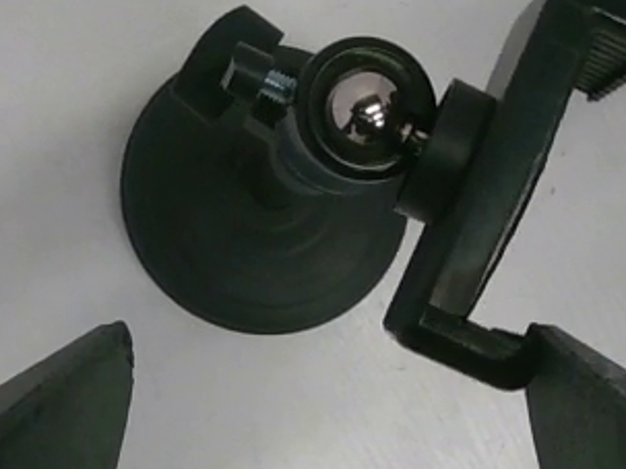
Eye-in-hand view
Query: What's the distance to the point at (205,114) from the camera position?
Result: ~7.0 inches.
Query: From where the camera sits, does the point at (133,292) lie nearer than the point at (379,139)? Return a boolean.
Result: False
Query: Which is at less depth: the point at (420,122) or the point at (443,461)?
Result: The point at (420,122).
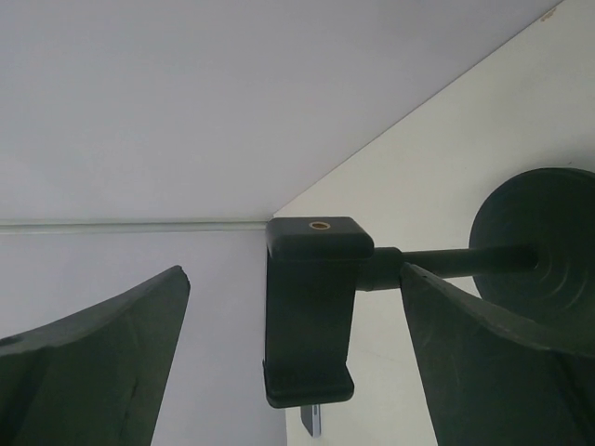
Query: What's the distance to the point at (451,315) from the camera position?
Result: ~3.9 inches.
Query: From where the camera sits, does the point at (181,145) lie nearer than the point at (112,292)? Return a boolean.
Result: True
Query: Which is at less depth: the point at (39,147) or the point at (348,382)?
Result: The point at (348,382).
